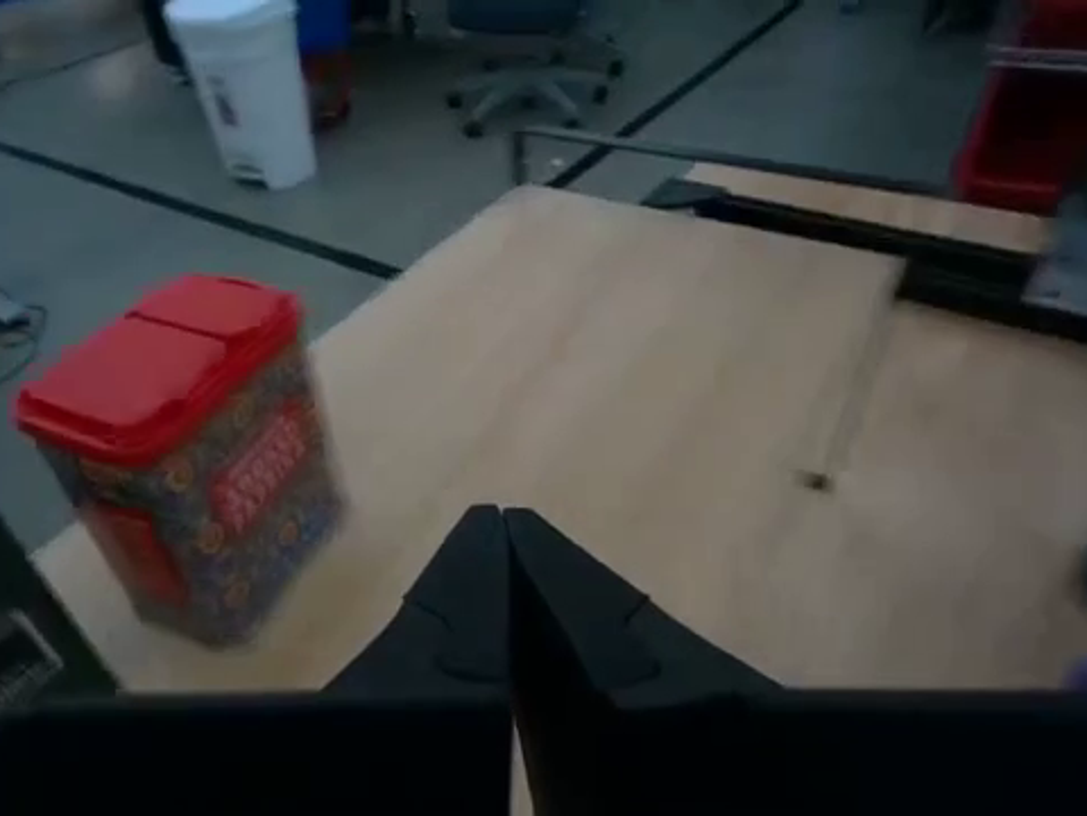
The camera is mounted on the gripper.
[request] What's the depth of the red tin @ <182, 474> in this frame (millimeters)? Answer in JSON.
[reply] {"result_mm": 170}
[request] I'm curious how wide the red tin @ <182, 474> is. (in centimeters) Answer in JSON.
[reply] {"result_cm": 6.7}
